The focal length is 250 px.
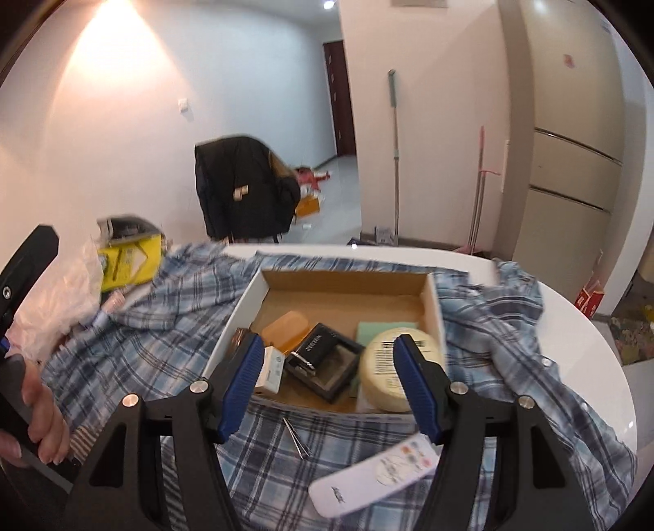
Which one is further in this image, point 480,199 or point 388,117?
point 388,117

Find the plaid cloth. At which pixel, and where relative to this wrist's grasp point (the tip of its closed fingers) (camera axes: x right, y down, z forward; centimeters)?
(135,326), offset (-31.6, 5.3, 19.1)

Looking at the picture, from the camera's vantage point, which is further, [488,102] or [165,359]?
[488,102]

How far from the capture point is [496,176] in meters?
1.14

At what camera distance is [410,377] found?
0.285ft

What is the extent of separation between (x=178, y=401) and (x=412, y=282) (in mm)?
303

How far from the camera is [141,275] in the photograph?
45.8cm

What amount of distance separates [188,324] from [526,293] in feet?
1.65

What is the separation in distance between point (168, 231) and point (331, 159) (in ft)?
10.25

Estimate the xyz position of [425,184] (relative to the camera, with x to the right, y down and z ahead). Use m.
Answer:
(0.602, -0.540, 1.371)

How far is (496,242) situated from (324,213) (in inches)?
61.62

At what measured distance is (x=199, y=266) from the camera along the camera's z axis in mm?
453

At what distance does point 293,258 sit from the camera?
0.45m

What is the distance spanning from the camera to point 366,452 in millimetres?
186

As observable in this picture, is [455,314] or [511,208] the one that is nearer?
[455,314]

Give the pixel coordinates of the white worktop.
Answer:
(589, 343)

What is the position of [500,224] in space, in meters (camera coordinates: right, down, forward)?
(1.050, -0.296, 1.233)

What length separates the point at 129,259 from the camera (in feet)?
1.59

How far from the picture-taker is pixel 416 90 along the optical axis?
3.485ft

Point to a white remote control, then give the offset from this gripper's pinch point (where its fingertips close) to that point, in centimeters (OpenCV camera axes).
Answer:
(374, 476), offset (3.7, 12.3, 1.8)
